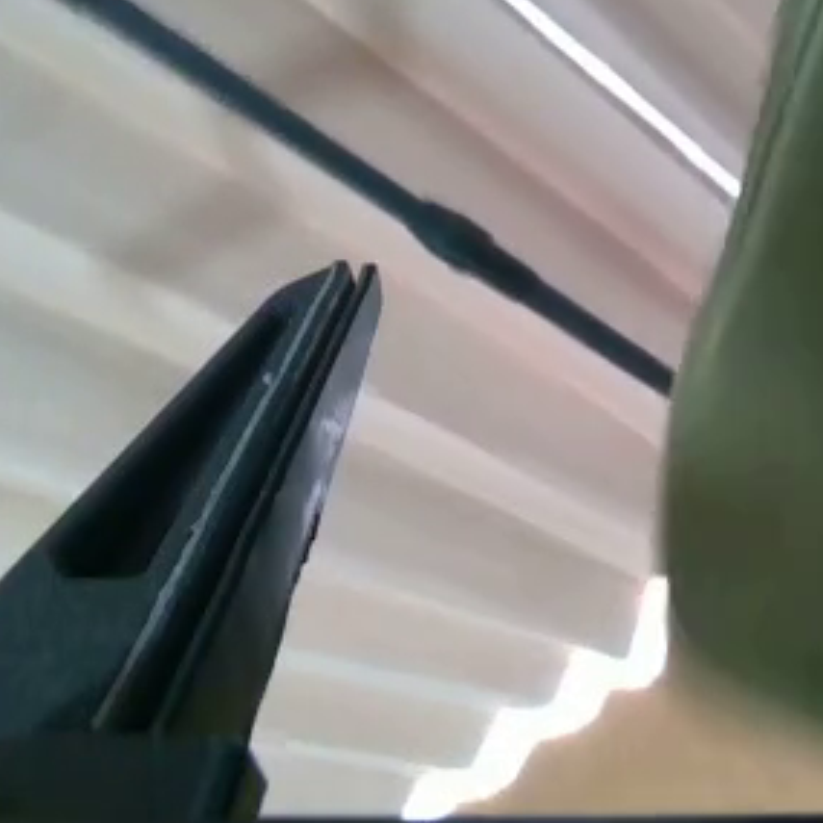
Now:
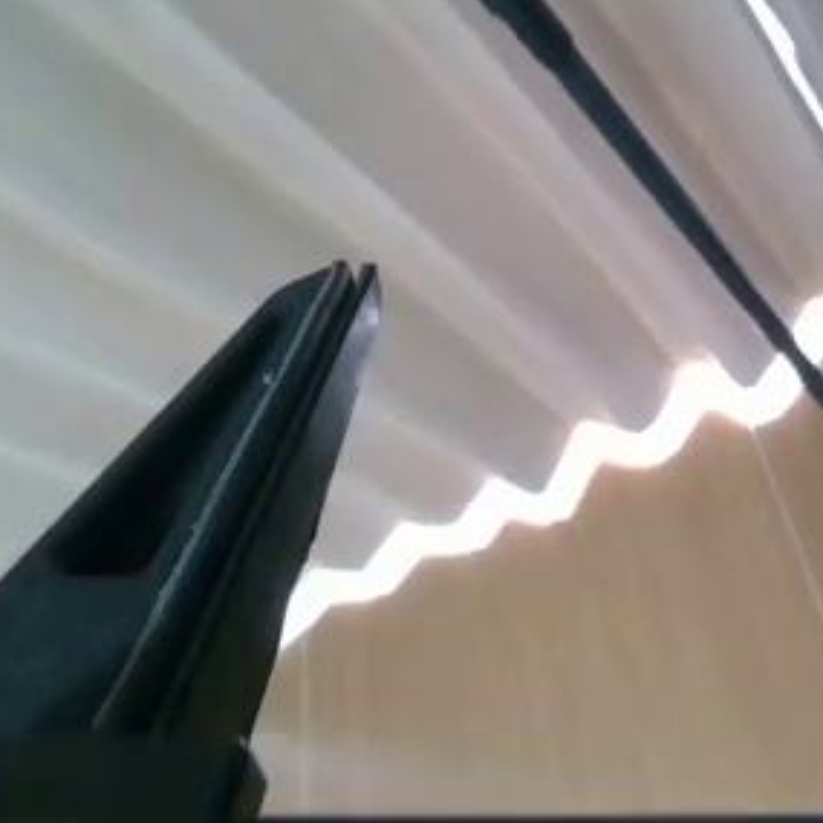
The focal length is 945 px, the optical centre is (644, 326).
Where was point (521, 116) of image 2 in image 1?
[519, 316]
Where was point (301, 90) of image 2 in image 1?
hidden
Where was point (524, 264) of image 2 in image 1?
[554, 442]
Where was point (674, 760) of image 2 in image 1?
out of view
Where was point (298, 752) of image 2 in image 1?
out of view
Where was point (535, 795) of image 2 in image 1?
out of view
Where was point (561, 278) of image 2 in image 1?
[593, 446]
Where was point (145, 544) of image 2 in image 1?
on the gripper
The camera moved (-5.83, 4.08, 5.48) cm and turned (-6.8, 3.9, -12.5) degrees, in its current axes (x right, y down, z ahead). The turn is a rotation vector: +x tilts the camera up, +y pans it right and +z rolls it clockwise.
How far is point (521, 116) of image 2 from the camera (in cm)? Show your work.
Same point in image 1: (519, 316)
Lens distortion: small
With the camera's turn undone = (519, 316) rotated by (6.8, -3.9, 12.5) degrees = (469, 169)
Shift in y = 169 − 116 = 53 px
Pixels from centre = 169 − 326 = -157 px
Depth = (focal length × move down − pixels from centre × move ahead) ÷ shift = (945 × 4.08 − (-157) × 5.48) ÷ 53 = (3855.6 − (-860.36)) ÷ 53 = 4715.96 ÷ 53 = 89.0 cm
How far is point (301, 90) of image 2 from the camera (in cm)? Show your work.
Same point in image 1: hidden, so can't triangulate
Depth ≈ 81.6 cm
